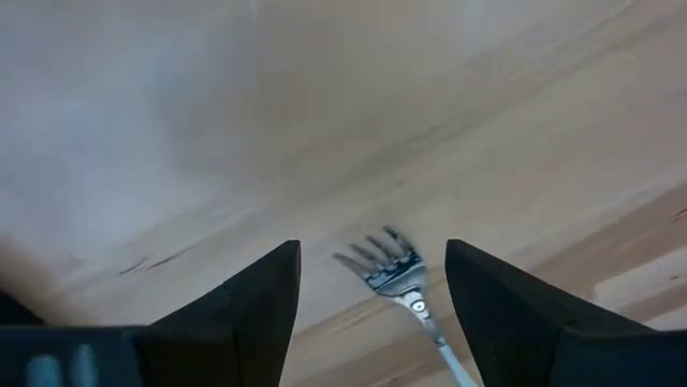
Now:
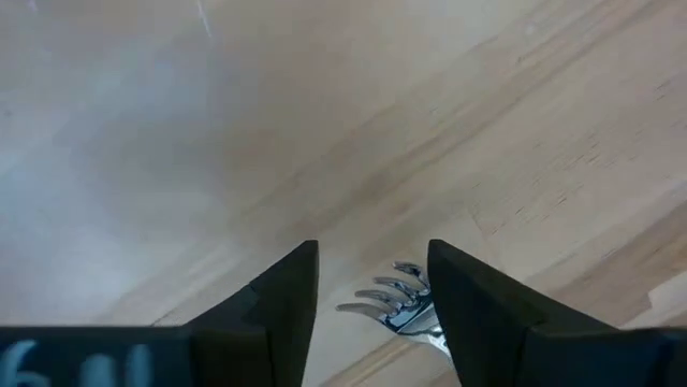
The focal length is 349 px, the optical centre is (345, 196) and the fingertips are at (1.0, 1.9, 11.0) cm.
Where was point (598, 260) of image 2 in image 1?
[556, 252]
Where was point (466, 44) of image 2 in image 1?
[474, 50]
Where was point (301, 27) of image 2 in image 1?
[332, 23]
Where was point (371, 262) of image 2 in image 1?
[363, 224]
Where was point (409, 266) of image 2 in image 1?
[392, 230]
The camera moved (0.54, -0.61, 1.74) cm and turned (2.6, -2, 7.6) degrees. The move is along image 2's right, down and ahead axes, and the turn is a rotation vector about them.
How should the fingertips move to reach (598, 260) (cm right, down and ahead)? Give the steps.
In image 1: (556, 252)
Lens distortion: small
With the camera's turn undone = (556, 252) rotated by (-2.6, 2, -7.6) degrees = (581, 240)
Disparity in y = 240 - 260 = -20 px
Pixels from centre = 240 - 196 = 44 px
Depth = (focal length * move down - pixels from centre * move ahead) / disparity = (349 * (-0.61) - 44 * 1.74) / (-20) = (-212.89 - 76.56) / (-20) = -289.45 / (-20) = 14.5 cm
Right of the camera = (x - centre x) * depth / focal length = (598 - 345) * 14.5 / 349 = 10.5 cm
Down from the camera = (y - centre y) * depth / focal length = (260 - 196) * 14.5 / 349 = 2.7 cm
Offset = (right, down, depth) - fingertips = (10.5, 2.7, 14.5) - (1.0, 1.9, 11.0) = (9.5, 0.8, 3.5) cm
Is that point where the fingertips would close? no
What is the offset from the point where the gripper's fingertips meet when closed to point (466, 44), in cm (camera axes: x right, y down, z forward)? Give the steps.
In image 1: (474, 50)
Lens distortion: small
With the camera's turn undone = (474, 50) rotated by (-2.6, 2, -7.6) degrees = (466, 50)
Disparity in y = 50 - 44 = 6 px, too small to triangulate
Estimated depth ≈ 9.8 cm
Right of the camera = (x - centre x) * depth / focal length = (466 - 345) * 9.8 / 349 = 3.4 cm
Down from the camera = (y - centre y) * depth / focal length = (44 - 196) * 9.8 / 349 = -4.3 cm
Offset = (right, down, depth) - fingertips = (3.4, -4.3, 9.8) - (1.0, 1.9, 11.0) = (2.4, -6.2, -1.2) cm
Is that point where the fingertips would close? no
